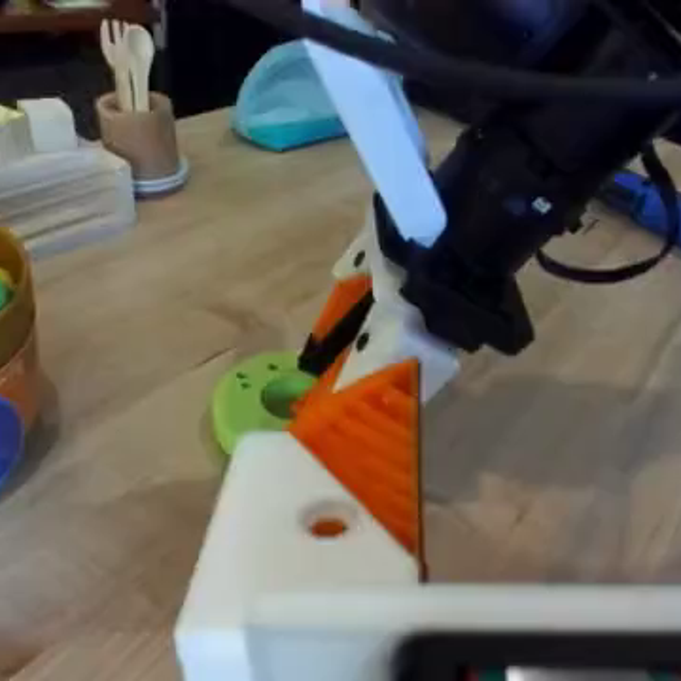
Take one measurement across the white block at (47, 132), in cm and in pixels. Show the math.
True size ≈ 3.8 cm
Edges: (44, 100), (50, 152)
Apparent size = √((50 − 44)² + (152 − 100)²) = 52 px
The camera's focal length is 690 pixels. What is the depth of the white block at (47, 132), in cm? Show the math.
Depth = focal length × true size ÷ apparent size = 690 × 3.8 ÷ 52 = 50.4 cm
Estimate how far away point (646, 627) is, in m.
0.081
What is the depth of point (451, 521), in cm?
35.8
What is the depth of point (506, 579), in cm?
33.4
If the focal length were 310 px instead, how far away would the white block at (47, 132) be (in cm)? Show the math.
Depth = focal length × true size ÷ apparent size = 310 × 3.8 ÷ 52 = 22.7 cm
